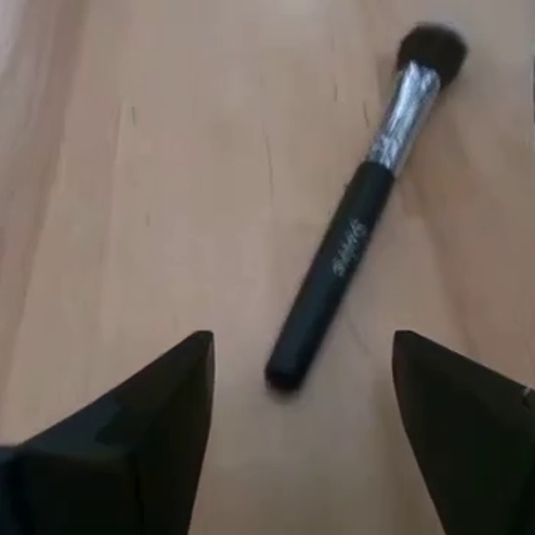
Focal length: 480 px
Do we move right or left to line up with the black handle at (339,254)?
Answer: Right.
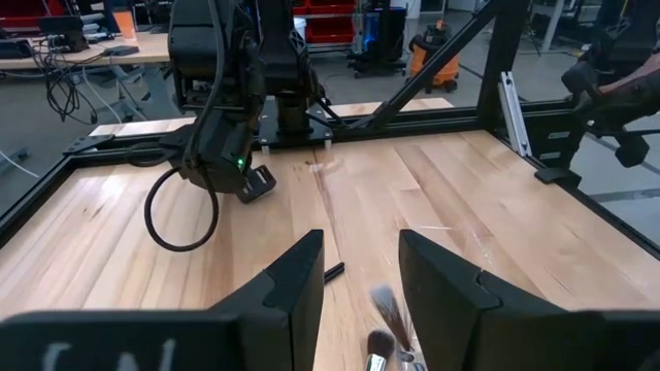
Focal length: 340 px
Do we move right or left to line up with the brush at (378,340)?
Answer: Right.
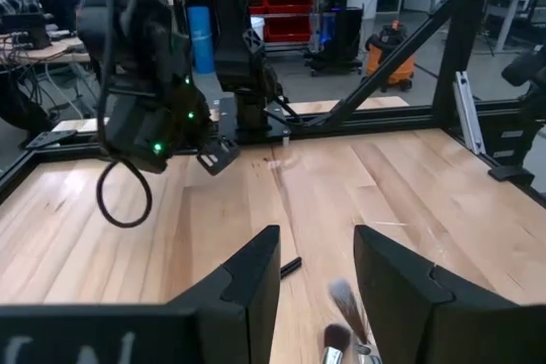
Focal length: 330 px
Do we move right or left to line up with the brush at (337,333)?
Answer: Right.
